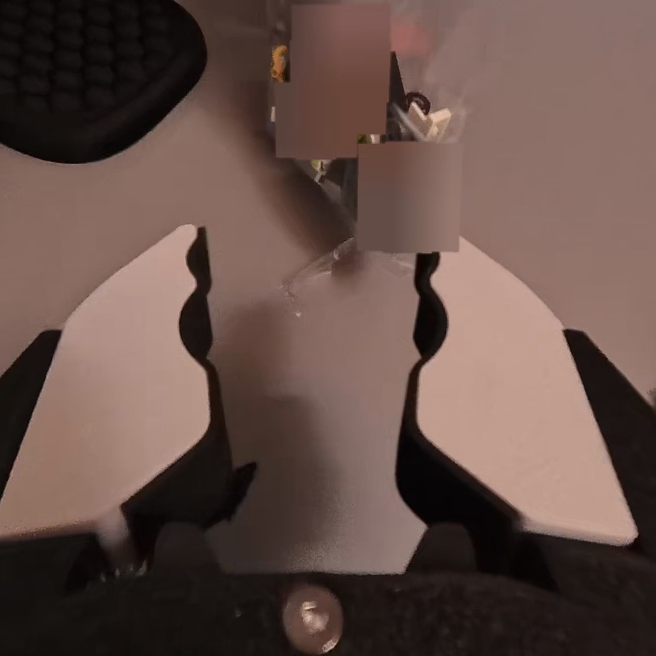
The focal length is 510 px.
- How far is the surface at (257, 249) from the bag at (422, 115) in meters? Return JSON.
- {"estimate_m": 0.098}
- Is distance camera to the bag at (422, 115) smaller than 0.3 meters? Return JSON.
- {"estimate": true}
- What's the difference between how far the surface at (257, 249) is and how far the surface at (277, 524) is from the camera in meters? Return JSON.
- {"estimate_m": 0.039}
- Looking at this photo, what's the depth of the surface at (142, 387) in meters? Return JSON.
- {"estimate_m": 0.081}
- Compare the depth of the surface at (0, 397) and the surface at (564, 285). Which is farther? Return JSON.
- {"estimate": "surface at (564, 285)"}
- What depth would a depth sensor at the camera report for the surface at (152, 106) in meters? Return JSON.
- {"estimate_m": 0.252}
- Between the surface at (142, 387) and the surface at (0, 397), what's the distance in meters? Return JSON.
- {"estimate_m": 0.021}
